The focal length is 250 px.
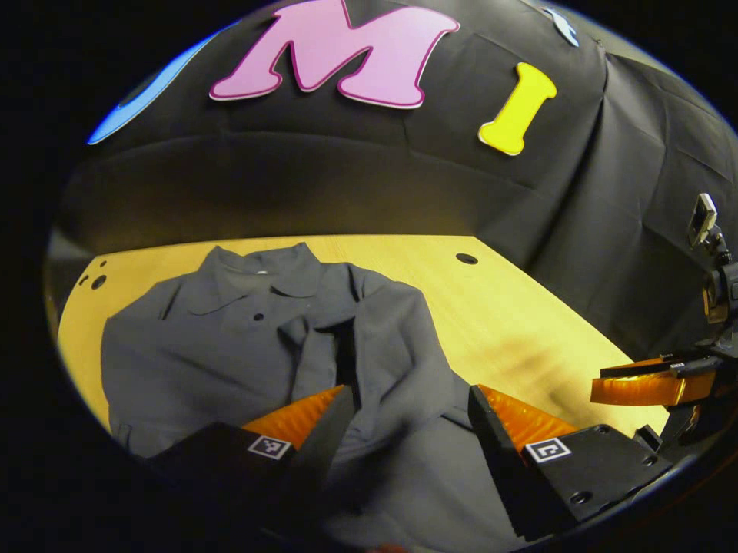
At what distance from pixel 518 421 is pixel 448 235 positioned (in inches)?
23.54

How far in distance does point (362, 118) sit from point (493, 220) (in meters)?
0.478

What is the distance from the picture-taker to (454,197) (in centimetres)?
52.1

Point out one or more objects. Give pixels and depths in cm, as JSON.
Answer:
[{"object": "wooden table", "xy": [506, 306], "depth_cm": 39.6}, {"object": "grey collared shirt", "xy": [231, 346], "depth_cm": 24.7}]

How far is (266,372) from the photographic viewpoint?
0.235 m

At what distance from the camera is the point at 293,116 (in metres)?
0.297

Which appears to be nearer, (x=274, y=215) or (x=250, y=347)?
(x=250, y=347)

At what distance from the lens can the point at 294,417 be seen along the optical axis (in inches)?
3.92

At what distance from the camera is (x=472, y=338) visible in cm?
31.9

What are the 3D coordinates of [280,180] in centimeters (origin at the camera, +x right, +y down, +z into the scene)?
(-15.9, -18.8, 38.1)

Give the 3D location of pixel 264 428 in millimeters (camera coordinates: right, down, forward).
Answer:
(-53, 78, 86)

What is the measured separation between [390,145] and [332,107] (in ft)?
0.448

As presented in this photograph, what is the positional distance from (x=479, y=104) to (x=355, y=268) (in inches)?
17.54

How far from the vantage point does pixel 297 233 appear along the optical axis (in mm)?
480

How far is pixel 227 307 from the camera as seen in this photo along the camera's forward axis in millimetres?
297

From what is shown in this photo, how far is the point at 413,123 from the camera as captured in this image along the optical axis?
35.9 centimetres

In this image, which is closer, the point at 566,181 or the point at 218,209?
the point at 218,209

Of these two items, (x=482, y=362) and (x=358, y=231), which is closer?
(x=482, y=362)
